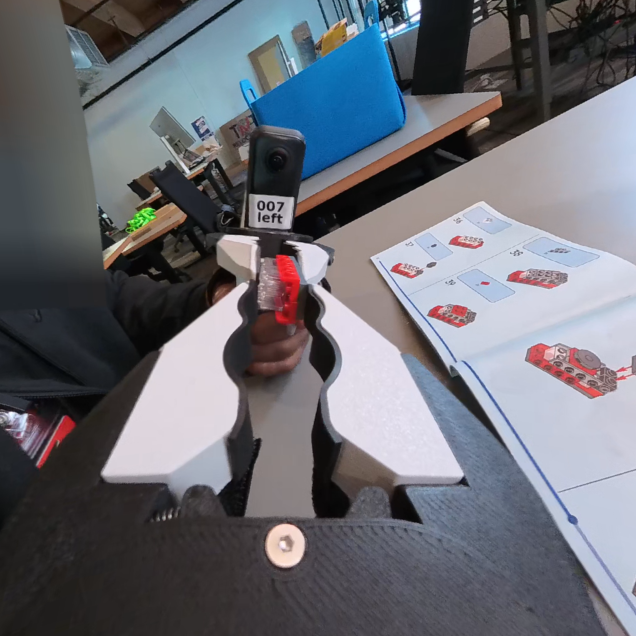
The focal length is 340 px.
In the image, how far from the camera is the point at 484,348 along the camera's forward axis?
0.755 feet

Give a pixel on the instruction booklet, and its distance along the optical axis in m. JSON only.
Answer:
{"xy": [557, 348], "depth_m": 0.190}

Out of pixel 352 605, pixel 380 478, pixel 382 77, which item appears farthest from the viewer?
pixel 382 77

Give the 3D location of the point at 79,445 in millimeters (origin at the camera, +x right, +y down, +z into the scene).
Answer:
(-49, 26, 64)

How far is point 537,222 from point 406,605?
34.7cm

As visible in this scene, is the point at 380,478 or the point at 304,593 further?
the point at 380,478

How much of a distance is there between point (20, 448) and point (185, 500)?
0.749ft

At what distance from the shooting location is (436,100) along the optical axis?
3.656 ft

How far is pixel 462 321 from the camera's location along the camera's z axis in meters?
0.252

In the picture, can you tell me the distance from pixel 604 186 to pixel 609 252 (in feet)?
0.325

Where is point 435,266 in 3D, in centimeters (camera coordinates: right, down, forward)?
(10.8, -4.9, 33.2)

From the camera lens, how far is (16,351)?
0.238 m

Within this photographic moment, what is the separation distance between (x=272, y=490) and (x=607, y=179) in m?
0.384

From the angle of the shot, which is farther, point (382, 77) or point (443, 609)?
point (382, 77)

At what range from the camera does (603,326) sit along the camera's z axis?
190 mm

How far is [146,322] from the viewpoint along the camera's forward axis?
353 mm

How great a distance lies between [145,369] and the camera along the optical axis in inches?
3.27

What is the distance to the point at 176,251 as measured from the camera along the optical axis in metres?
4.286
